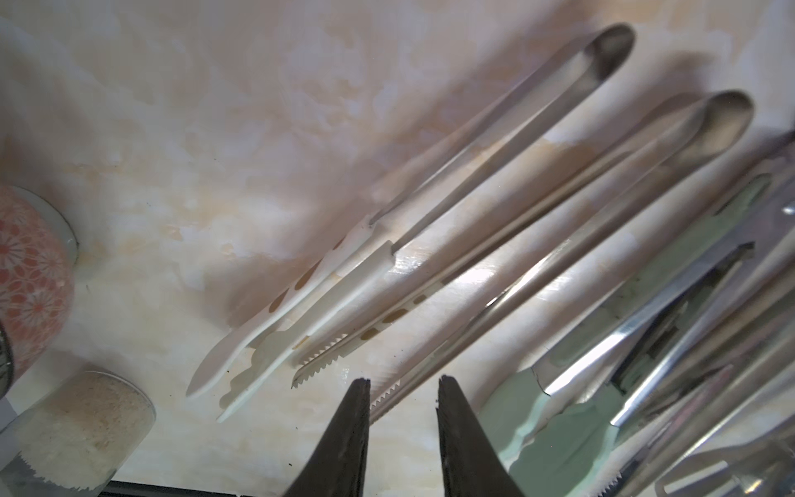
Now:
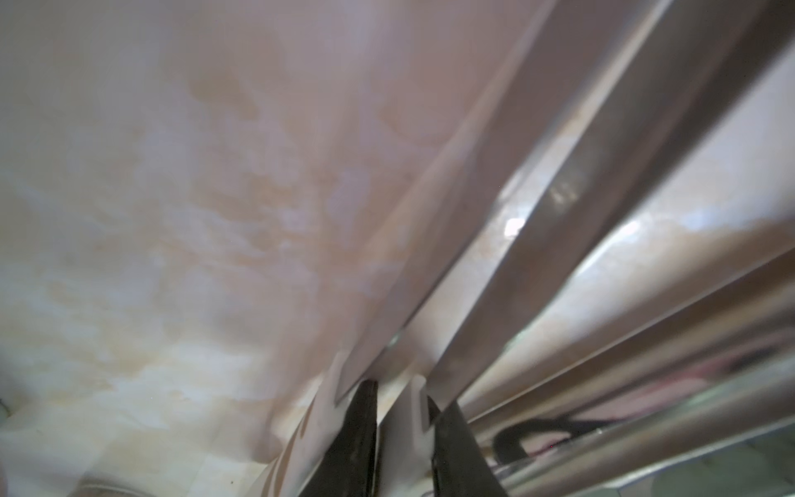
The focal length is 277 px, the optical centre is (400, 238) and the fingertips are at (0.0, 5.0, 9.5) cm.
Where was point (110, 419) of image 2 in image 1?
[159, 273]
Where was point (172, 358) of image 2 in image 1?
[240, 210]
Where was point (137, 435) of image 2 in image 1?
[171, 297]
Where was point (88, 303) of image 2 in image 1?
[205, 154]
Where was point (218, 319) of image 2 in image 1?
[289, 176]
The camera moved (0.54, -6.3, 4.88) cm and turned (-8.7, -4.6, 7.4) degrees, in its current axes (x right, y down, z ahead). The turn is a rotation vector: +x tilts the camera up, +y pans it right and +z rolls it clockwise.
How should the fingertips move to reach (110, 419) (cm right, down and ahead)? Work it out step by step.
In image 1: (159, 273)
Lens distortion: small
With the camera's turn undone = (159, 273) rotated by (8.7, 4.6, -7.4) degrees = (202, 257)
Parallax in y = 257 − 419 = -162 px
Pixels from centre = 257 − 238 = 19 px
Depth = (focal length × move down − pixels from centre × move ahead) ÷ parallax = (277 × (-6.3) − 19 × 4.88) ÷ (-162) = (-1745.1 − 92.72) ÷ (-162) = -1837.82 ÷ (-162) = 11.3 cm
Right of the camera ≈ -11.9 cm
Down from the camera ≈ 6.9 cm
Offset = (right, down, depth) − fingertips = (-11.9, 6.9, 11.3) − (0.0, 5.0, 9.5) = (-11.9, 1.9, 1.8) cm
Between the fingers? no
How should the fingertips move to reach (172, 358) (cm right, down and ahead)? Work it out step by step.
In image 1: (240, 210)
Lens distortion: small
With the camera's turn undone = (240, 210) rotated by (8.7, 4.6, -7.4) degrees = (261, 188)
Parallax in y = 188 − 358 = -170 px
Pixels from centre = 188 − 238 = -50 px
Depth = (focal length × move down − pixels from centre × move ahead) ÷ parallax = (277 × (-6.3) − (-50) × 4.88) ÷ (-170) = (-1745.1 − (-244)) ÷ (-170) = -1501.1 ÷ (-170) = 8.8 cm
Right of the camera ≈ -7.2 cm
Down from the camera ≈ 3.6 cm
Offset = (right, down, depth) − fingertips = (-7.2, 3.6, 8.8) − (0.0, 5.0, 9.5) = (-7.2, -1.4, -0.7) cm
Between the fingers? no
